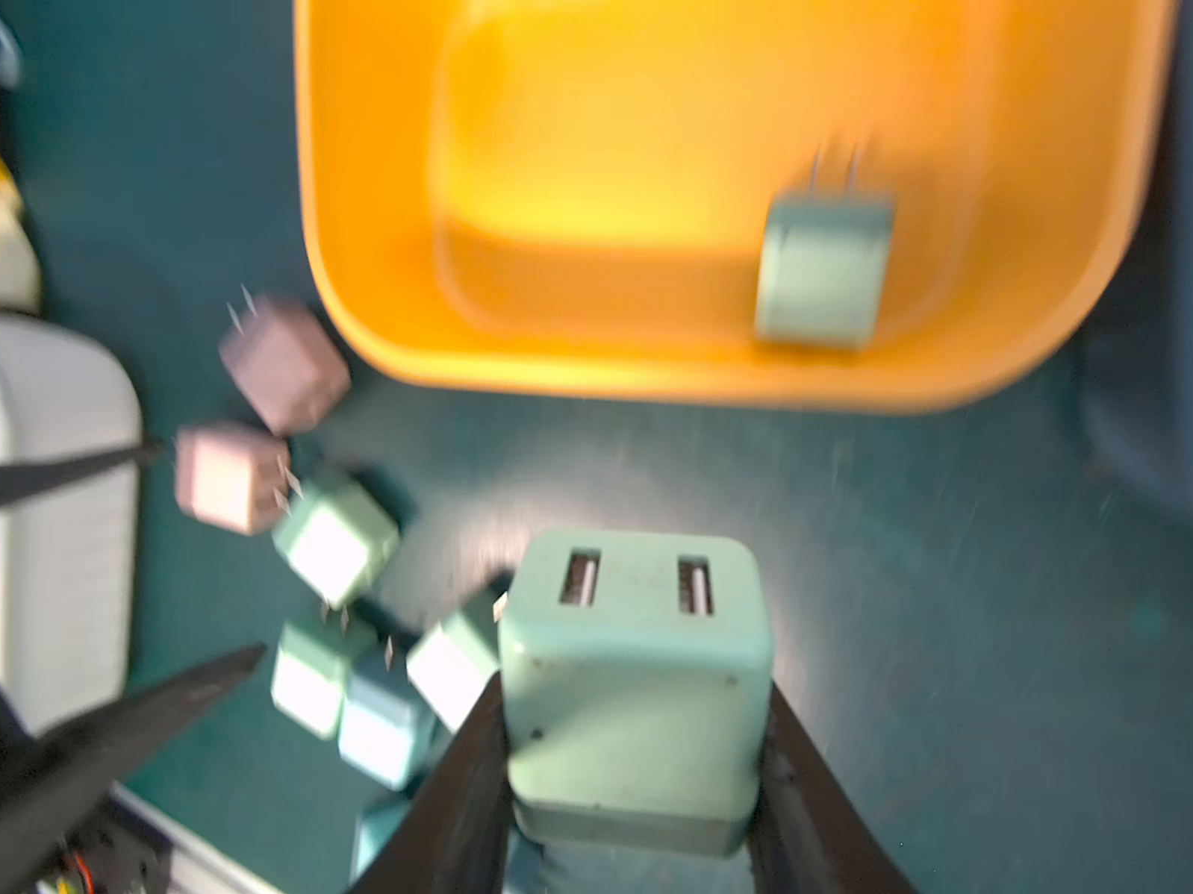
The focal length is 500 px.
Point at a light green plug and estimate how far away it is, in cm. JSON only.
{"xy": [635, 676], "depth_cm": 7.3}
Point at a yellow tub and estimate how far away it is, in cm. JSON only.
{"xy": [593, 384], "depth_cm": 16.1}
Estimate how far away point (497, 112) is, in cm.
22.2
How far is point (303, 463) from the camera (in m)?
0.273
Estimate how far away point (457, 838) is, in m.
0.070
